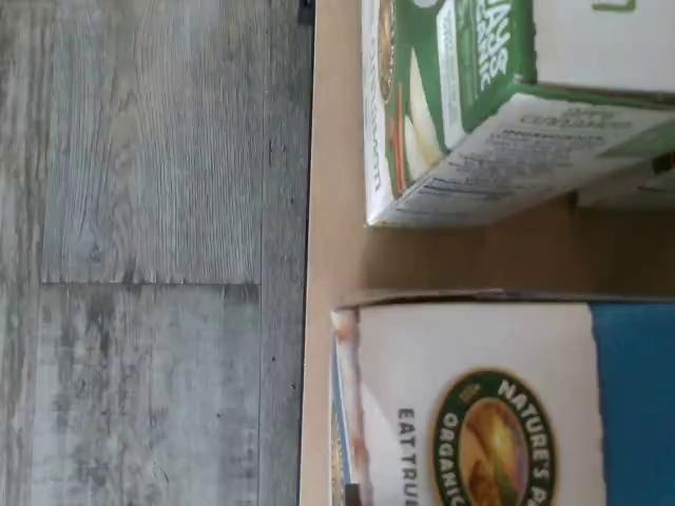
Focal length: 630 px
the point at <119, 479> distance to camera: 38.2 centimeters.
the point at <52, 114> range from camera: 39.9 centimeters.
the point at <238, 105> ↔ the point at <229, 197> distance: 6.0 centimeters.
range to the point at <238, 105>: 40.9 centimeters.
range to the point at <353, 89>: 33.3 centimeters.
